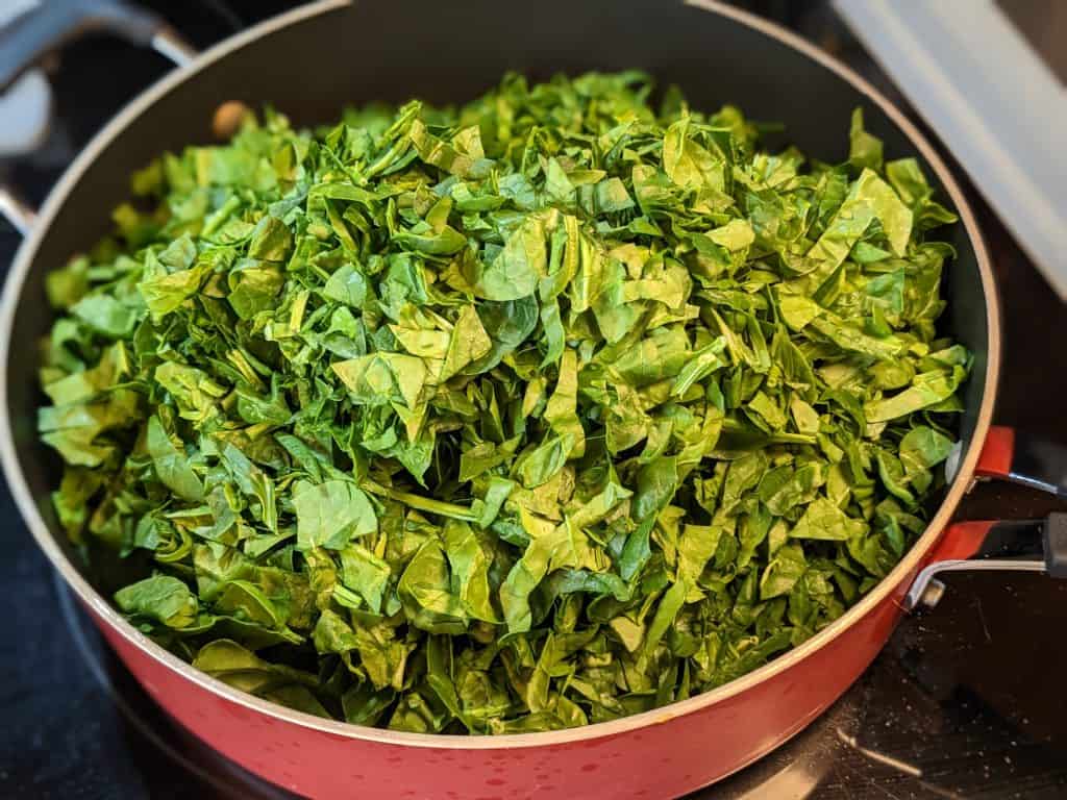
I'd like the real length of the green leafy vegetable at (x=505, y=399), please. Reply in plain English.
Estimated 26 centimetres.

